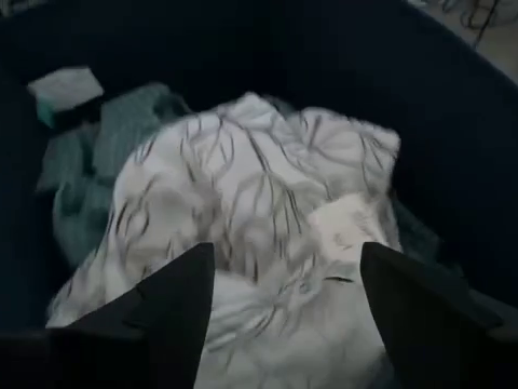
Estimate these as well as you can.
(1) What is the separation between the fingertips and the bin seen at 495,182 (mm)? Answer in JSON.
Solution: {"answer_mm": 164}
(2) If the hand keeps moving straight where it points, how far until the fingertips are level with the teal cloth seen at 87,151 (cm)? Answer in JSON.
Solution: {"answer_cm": 17.9}
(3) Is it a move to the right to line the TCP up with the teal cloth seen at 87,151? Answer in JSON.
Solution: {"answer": false}
